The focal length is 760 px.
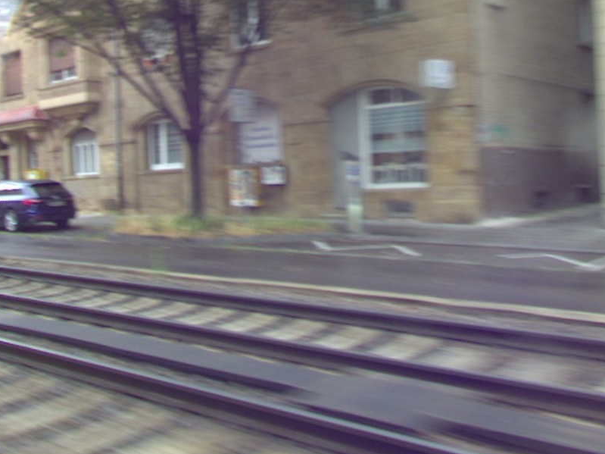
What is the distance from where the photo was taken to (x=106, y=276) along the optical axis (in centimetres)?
1162

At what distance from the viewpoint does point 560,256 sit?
12841mm

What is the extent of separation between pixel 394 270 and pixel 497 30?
8891 mm

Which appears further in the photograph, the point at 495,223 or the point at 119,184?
the point at 119,184

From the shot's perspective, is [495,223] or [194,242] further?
[495,223]

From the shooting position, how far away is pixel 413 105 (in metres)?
18.1

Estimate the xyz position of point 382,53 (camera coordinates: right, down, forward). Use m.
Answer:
(1.93, -4.10, 18.20)

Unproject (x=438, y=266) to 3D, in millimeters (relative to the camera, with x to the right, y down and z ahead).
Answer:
(2179, 605, 12348)

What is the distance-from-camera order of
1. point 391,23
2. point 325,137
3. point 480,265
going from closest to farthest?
point 480,265 < point 391,23 < point 325,137

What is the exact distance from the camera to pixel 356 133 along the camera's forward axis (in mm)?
19206

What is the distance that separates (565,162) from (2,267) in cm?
1527

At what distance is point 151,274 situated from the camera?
36.5 feet

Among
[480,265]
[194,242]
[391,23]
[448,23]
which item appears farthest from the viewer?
[448,23]

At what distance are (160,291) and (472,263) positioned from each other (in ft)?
17.2

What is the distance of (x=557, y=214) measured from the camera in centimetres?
2037

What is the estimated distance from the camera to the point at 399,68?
18.0m

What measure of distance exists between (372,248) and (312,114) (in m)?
5.97

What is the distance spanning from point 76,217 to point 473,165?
11196mm

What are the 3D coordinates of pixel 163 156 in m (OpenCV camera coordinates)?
(-4.47, -2.22, 24.14)

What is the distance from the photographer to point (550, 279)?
10565 millimetres

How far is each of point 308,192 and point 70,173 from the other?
37.5ft

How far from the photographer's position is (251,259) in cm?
1391
